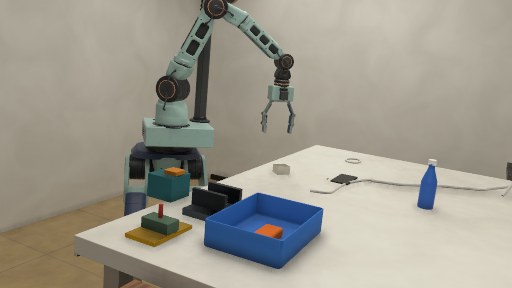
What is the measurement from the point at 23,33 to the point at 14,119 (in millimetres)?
521

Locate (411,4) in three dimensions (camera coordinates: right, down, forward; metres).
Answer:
(1.151, -1.033, 3.405)

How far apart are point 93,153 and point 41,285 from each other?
128.2 centimetres

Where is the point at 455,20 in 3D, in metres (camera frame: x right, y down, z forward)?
(1.423, -0.881, 3.281)

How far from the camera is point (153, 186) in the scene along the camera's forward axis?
1507 millimetres

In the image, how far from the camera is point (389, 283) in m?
1.075

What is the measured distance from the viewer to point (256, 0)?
3994mm

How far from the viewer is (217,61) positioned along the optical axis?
13.981 feet

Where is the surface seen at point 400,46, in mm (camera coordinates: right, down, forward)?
(1093, -738, 3481)

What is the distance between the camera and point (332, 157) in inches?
94.14

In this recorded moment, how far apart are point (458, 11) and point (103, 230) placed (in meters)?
2.988

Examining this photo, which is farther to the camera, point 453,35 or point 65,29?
point 453,35

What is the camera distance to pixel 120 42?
136.03 inches

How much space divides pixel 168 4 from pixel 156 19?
0.197 metres

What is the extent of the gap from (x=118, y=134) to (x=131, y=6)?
98.4 cm

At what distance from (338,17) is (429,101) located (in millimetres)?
971

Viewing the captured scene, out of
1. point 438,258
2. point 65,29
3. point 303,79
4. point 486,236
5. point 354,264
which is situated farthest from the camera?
point 303,79

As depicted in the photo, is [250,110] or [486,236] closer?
[486,236]

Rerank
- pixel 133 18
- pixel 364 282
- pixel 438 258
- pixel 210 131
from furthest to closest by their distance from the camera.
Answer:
pixel 133 18
pixel 210 131
pixel 438 258
pixel 364 282

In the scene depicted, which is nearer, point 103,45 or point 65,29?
point 65,29

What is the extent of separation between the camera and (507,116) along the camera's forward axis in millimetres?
3206

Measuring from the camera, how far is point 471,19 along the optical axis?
3233 millimetres

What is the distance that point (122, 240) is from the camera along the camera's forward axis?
1.173 metres
